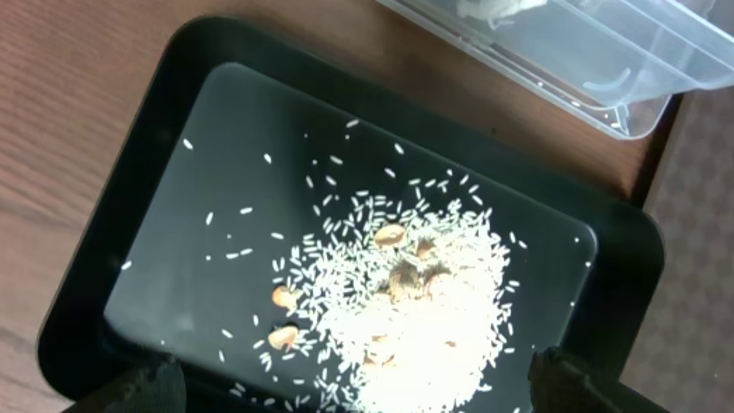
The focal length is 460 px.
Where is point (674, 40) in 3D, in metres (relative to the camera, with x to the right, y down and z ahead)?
(0.123, -0.067, 0.186)

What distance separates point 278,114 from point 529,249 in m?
0.163

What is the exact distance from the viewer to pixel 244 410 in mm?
240

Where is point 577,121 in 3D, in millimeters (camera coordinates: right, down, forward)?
(125, -51, 275)

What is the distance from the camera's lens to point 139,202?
9.04 inches

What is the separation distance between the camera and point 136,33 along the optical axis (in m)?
0.235

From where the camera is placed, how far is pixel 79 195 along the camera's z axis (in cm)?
23.1

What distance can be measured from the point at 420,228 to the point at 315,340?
8.5 centimetres

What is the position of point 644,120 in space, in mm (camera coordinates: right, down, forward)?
(165, -51, 275)

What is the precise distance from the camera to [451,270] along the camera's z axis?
0.257 metres

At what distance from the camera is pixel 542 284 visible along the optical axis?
0.889 feet

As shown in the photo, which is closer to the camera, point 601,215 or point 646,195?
point 601,215

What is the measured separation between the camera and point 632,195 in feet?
0.929

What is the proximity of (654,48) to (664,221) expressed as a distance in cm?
12.8

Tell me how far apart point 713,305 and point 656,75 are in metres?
0.163

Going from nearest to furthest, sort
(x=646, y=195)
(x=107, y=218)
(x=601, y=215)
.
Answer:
(x=107, y=218) → (x=601, y=215) → (x=646, y=195)

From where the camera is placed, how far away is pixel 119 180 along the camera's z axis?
0.210m

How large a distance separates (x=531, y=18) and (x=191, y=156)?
18.2cm

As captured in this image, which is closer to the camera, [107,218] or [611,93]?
[107,218]

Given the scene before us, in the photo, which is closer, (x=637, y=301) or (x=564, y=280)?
(x=637, y=301)

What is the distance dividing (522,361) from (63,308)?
0.245 meters

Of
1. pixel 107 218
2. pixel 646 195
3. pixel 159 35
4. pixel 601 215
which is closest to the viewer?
pixel 107 218

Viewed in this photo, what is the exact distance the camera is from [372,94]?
0.752ft
